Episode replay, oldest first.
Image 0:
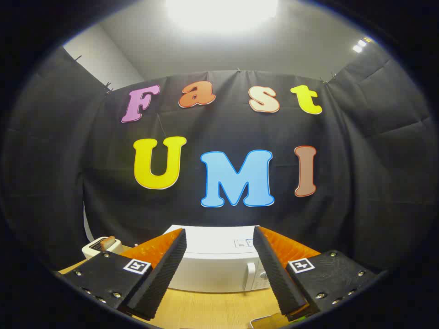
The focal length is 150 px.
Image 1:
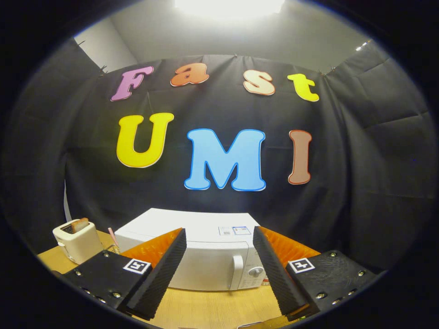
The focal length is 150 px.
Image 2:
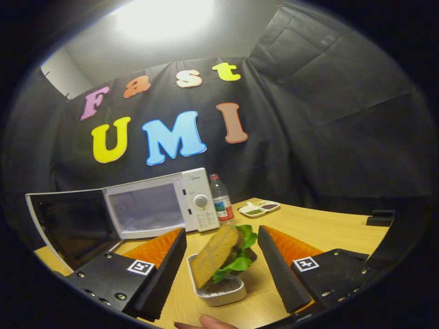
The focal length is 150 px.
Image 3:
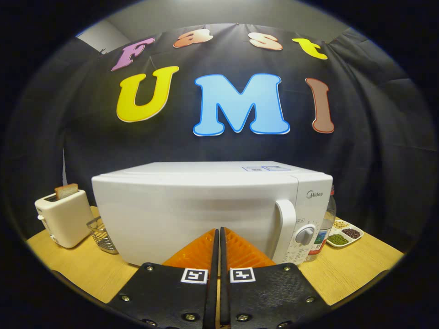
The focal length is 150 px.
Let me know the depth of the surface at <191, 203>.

Approx. 176 millimetres.

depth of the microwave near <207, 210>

Approx. 178 millimetres.

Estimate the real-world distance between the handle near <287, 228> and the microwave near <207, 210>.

Approx. 103 millimetres.

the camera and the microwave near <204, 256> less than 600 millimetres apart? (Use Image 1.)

Yes.

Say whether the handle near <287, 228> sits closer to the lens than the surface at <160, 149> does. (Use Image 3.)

Yes.

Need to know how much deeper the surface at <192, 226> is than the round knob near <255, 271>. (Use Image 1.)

Approx. 142 millimetres.

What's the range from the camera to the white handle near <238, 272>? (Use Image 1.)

Approx. 260 millimetres.

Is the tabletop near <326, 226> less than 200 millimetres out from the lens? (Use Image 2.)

No.

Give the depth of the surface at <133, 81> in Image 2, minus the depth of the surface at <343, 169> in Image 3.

364 millimetres.

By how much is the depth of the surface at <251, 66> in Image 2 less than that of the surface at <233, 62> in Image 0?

541 millimetres.

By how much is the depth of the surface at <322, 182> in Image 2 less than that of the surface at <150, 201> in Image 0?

94 millimetres.

